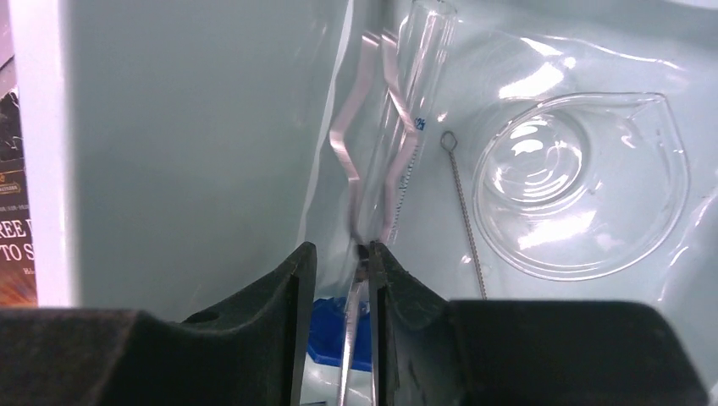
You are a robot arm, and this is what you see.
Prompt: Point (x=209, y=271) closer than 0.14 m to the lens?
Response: yes

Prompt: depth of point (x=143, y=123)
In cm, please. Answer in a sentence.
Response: Point (x=143, y=123) lies at roughly 7.3 cm from the camera.

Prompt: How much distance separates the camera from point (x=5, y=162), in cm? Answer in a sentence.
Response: Point (x=5, y=162) sits 26.0 cm from the camera.

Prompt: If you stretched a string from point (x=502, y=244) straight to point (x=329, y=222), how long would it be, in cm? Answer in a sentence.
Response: The actual distance between point (x=502, y=244) and point (x=329, y=222) is close to 8.9 cm.

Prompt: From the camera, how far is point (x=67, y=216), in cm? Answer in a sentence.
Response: From where the picture was taken, point (x=67, y=216) is about 6.5 cm away.

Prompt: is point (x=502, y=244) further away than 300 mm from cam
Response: no

